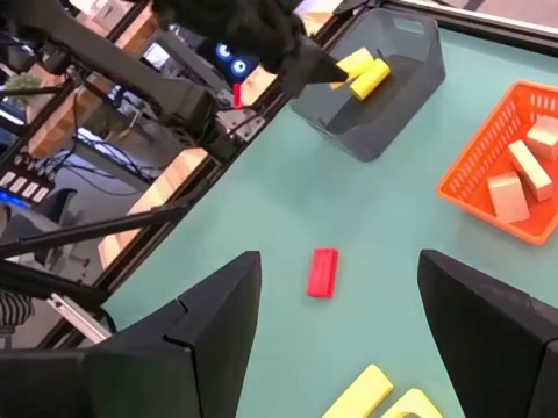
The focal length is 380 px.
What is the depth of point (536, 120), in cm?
41.6
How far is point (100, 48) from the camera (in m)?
0.511
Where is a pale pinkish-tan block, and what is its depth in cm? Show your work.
Position in the image: (505, 185)
Opposite edges: (502, 174), (514, 221)
Apparent span = √((514 - 502)² + (221 - 174)²) = 49 px
Real span ≈ 5.0 cm
Distance from the camera = focal length · real span / apparent span = 380 · 5.0 / 49 = 38.8 cm
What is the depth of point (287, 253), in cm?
53.1
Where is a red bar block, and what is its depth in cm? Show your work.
Position in the image: (321, 283)
Opposite edges: (319, 296), (325, 249)
Apparent span = √((325 - 319)² + (296 - 249)²) = 47 px
Real span ≈ 6.0 cm
Distance from the camera = focal length · real span / apparent span = 380 · 6.0 / 47 = 48.5 cm
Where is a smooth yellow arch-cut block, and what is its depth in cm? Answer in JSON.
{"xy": [355, 64], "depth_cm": 50.7}
